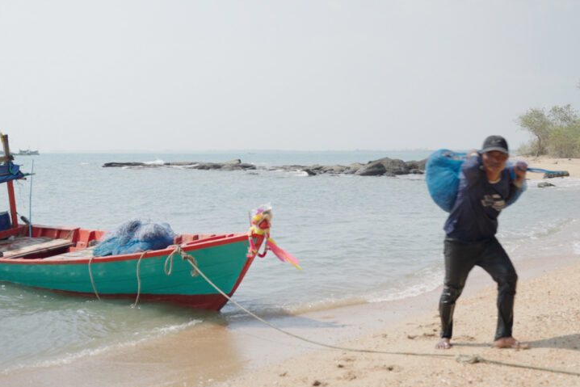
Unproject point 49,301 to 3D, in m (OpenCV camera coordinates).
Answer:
(-4.26, 1.92, 8.75)

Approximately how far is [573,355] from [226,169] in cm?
5547

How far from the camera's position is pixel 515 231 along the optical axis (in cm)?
1555

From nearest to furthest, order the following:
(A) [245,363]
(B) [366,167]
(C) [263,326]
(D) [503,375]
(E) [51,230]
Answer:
(D) [503,375], (A) [245,363], (C) [263,326], (E) [51,230], (B) [366,167]

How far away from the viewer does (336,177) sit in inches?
1836

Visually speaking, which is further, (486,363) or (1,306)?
(1,306)

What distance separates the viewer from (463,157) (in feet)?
15.1

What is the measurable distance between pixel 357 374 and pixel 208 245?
11.5 ft

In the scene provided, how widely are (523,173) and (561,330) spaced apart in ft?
6.00

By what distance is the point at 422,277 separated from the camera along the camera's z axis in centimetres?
1021

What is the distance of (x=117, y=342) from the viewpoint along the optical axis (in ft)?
22.2

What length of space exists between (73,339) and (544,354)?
5.89 meters

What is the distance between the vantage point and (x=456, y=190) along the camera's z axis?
14.5 feet

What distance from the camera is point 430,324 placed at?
21.3 feet

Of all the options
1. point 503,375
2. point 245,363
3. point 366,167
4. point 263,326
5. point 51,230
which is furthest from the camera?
point 366,167

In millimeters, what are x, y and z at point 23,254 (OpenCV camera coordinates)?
(-5220, 1204, 9669)

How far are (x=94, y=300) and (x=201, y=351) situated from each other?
3.28 metres

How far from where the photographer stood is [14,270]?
9.19m

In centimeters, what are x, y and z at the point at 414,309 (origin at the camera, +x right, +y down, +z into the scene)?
(194, 181, 776)

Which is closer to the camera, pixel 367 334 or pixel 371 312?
pixel 367 334

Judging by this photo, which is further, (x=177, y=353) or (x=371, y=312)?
(x=371, y=312)

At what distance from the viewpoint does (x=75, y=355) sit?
638 cm

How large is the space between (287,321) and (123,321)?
252cm
